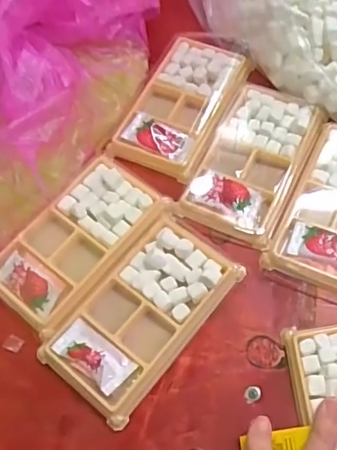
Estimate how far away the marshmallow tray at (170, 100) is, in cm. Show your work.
Edge pixels: (215, 45), (146, 166)
Physical span ≈ 12.2 cm
Span in the image = √((215 − 146)² + (166 − 45)²) = 139 px
Focal length ≈ 510 px
Distance = focal length × physical span ÷ span in the image = 510 × 12.2 ÷ 139 = 44.8 cm
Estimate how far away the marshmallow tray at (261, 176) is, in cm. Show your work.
Edge pixels: (283, 93), (217, 231)
Physical span ≈ 12.4 cm
Span in the image = √((283 − 217)² + (231 − 93)²) = 153 px
Distance = focal length × physical span ÷ span in the image = 510 × 12.4 ÷ 153 = 41.3 cm
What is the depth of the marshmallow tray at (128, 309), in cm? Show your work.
Edge pixels: (212, 247), (76, 392)
Physical span ≈ 14.1 cm
Span in the image = √((212 − 76)² + (392 − 247)²) = 199 px
Distance = focal length × physical span ÷ span in the image = 510 × 14.1 ÷ 199 = 36.1 cm
